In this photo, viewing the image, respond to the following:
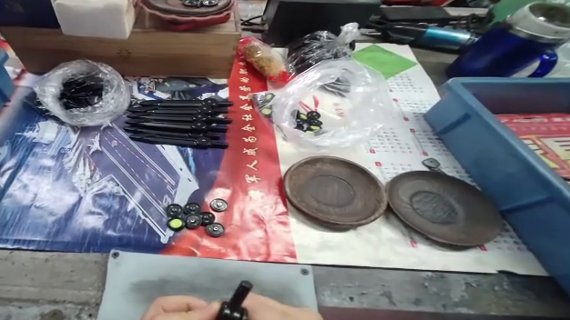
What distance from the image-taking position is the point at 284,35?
1.867 ft

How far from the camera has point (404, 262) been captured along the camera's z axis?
357 millimetres

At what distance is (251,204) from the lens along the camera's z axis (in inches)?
13.42

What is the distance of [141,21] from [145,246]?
0.406 m

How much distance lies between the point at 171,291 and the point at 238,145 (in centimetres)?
24.6

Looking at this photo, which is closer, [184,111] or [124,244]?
[124,244]

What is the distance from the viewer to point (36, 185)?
10.39 inches

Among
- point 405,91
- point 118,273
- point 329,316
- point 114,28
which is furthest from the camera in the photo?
point 405,91

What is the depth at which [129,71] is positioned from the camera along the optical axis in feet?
1.395

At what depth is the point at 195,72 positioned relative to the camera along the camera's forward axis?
453 millimetres

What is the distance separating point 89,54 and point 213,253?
16.31 inches

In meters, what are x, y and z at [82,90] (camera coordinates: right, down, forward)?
(-0.297, -0.143, 0.368)

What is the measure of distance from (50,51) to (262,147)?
1.249 feet

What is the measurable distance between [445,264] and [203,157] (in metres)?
0.300

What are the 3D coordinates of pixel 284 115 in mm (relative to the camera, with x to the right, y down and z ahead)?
(-3, -72, 374)

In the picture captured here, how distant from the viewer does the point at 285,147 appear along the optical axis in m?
0.416

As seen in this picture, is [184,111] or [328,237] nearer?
[328,237]

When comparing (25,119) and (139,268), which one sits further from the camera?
(25,119)

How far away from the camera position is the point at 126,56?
0.388 meters

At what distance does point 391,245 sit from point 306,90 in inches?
9.90

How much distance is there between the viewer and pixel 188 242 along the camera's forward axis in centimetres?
28.6

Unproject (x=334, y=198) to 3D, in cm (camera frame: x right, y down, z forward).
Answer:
(5.3, 6.1, 38.0)

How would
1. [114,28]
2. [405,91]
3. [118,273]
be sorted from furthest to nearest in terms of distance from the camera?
[405,91] > [114,28] > [118,273]
